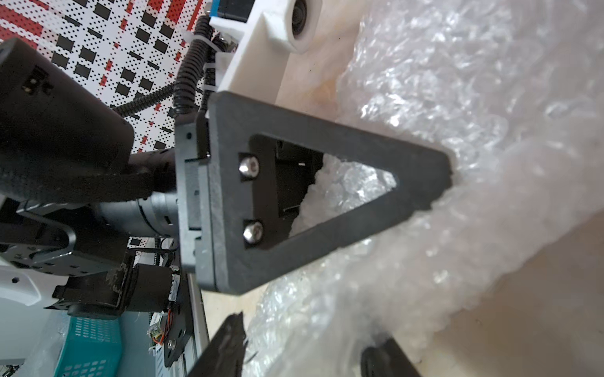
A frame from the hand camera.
(1) Please compute the straight-line distance between point (583, 18) and point (6, 206).
a: 5.1 inches b: 11.4 inches c: 3.5 inches d: 7.7 inches
Solution: b
(2) Please compute the straight-line distance between point (43, 301) and point (180, 363).
a: 12.5 inches b: 6.6 inches
Solution: b
(3) Please compute the straight-line distance between point (590, 11) and point (283, 127).
a: 6.7 inches b: 3.3 inches
Solution: b
